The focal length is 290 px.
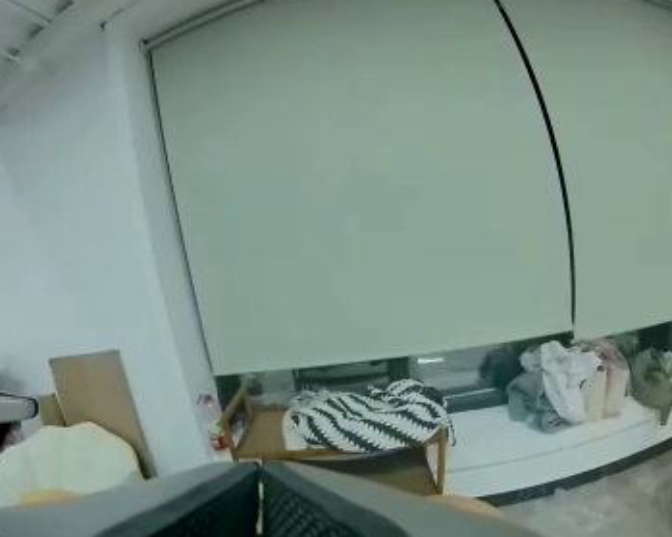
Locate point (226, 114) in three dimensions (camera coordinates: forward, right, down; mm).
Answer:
(1235, -466, -731)

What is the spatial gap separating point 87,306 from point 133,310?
1.049ft

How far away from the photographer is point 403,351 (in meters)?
1.241

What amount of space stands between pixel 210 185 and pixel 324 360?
955 millimetres

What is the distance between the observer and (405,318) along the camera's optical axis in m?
1.237

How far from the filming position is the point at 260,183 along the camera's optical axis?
4.068 ft

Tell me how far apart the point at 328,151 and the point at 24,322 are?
2.008 meters

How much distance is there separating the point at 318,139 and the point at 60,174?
1.306 meters

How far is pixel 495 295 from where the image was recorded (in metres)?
1.227

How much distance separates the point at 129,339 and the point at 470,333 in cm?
152.9

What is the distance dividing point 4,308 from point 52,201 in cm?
92.9

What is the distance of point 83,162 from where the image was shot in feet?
3.472

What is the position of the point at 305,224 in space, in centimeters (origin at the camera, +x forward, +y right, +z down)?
(123.8, -12.6, -18.9)

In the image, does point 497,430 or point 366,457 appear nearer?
point 366,457

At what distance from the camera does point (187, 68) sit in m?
1.232

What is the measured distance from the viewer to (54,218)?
42.34 inches

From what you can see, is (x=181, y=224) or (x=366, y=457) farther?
(x=181, y=224)

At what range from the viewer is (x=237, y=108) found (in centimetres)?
123.3

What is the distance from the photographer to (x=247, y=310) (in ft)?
4.125

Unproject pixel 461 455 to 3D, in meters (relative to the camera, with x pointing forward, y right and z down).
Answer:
(1.087, 0.579, 0.761)
